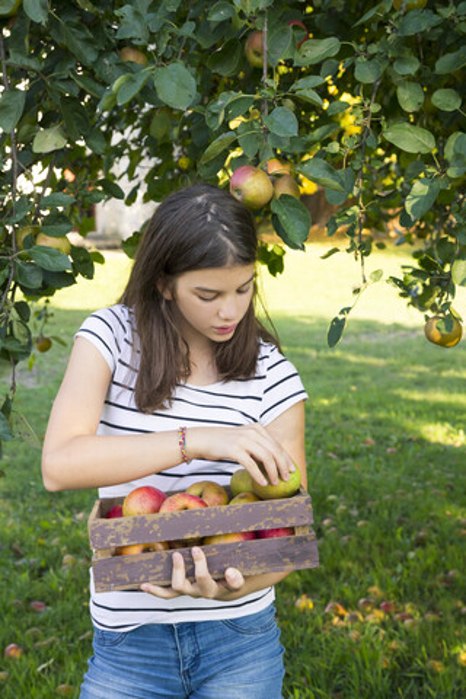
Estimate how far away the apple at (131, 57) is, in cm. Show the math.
Opposite edges: (119, 52), (146, 58)
Real span ≈ 5.9 cm
Span in the image = √((146 − 119)² + (58 − 52)²) = 28 px
Focal length ≈ 790 px
Depth = focal length × real span / span in the image = 790 × 5.9 / 28 = 166.5 cm
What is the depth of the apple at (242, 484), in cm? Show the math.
Opposite edges: (241, 469), (241, 494)
Real span ≈ 4.3 cm
Span in the image = 494 − 469 = 25 px
Depth = focal length × real span / span in the image = 790 × 4.3 / 25 = 135.9 cm
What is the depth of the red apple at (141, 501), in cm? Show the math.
Opposite edges: (122, 503), (166, 498)
Real span ≈ 7.0 cm
Span in the image = √((166 − 122)² + (503 − 498)²) = 44 px
Depth = focal length × real span / span in the image = 790 × 7.0 / 44 = 125.7 cm
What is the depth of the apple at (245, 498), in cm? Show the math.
Opposite edges: (229, 503), (258, 499)
Real span ≈ 4.8 cm
Span in the image = √((258 − 229)² + (503 − 499)²) = 29 px
Depth = focal length × real span / span in the image = 790 × 4.8 / 29 = 130.8 cm
